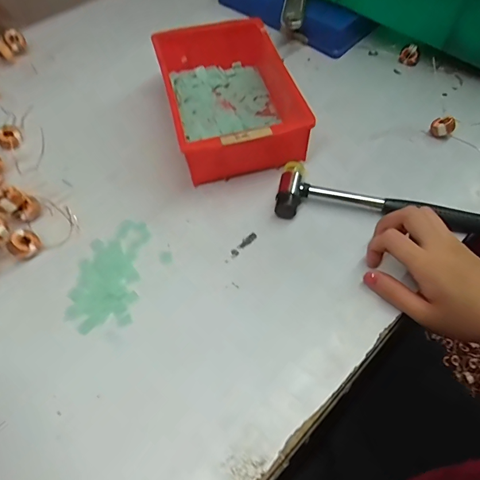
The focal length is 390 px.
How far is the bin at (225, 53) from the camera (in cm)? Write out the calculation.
Edges: (217, 22), (256, 172)
Actual span ≈ 17.4 cm
Span in pixels = √((256 − 217)² + (172 − 22)²) = 155 px
Depth = focal length × actual span / span in pixels = 390 × 17.4 / 155 = 43.8 cm
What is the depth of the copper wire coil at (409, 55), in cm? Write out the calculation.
Edges: (411, 43), (411, 66)
Actual span ≈ 3.1 cm
Span in pixels = 66 − 43 = 23 px
Depth = focal length × actual span / span in pixels = 390 × 3.1 / 23 = 52.6 cm
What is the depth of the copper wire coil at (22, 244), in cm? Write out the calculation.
Edges: (12, 232), (35, 255)
Actual span ≈ 2.9 cm
Span in pixels = √((35 − 12)² + (255 − 232)²) = 33 px
Depth = focal length × actual span / span in pixels = 390 × 2.9 / 33 = 34.3 cm
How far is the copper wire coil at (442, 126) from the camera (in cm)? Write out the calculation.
Edges: (429, 126), (455, 126)
Actual span ≈ 3.0 cm
Span in pixels = 455 − 429 = 26 px
Depth = focal length × actual span / span in pixels = 390 × 3.0 / 26 = 45.0 cm
